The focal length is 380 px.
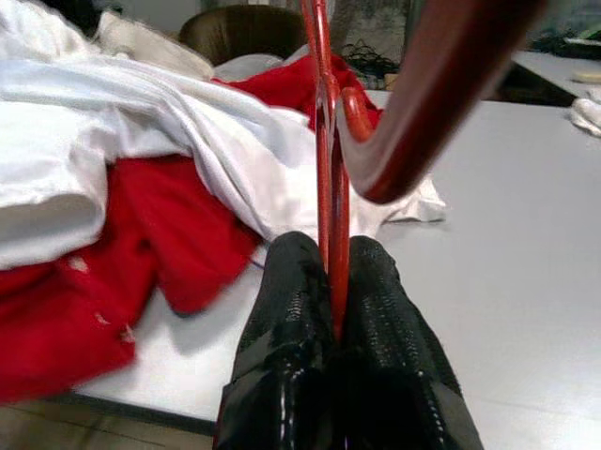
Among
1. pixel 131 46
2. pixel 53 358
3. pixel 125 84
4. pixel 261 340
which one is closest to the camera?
pixel 261 340

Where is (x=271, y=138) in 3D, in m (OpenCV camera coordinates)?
(-0.024, -0.069, 0.317)

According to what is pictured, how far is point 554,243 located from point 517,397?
184mm

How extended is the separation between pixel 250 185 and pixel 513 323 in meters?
0.202

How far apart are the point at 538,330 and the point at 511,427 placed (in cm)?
8.2

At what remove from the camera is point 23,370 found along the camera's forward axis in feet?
0.622

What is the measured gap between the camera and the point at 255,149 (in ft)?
0.944

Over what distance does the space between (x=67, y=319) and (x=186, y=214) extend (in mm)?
90

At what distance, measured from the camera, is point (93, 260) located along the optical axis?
0.230 m

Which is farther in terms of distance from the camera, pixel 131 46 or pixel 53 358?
pixel 131 46

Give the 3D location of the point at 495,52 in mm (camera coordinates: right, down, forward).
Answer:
(23, -20, 45)

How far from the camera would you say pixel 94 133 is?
25.8 centimetres

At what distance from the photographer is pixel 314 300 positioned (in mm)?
65

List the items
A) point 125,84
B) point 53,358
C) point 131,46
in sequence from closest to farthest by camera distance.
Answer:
point 53,358 < point 125,84 < point 131,46

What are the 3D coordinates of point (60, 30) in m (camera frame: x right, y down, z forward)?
(-0.225, -0.179, 0.356)

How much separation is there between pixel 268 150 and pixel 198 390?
179 mm

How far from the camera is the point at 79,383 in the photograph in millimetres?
197

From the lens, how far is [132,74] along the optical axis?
0.275 meters

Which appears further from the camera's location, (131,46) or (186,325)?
(131,46)

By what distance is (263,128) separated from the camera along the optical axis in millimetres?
316

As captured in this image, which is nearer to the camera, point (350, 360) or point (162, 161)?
point (350, 360)

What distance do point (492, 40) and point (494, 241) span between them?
329 mm

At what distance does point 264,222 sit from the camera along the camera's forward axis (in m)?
0.253
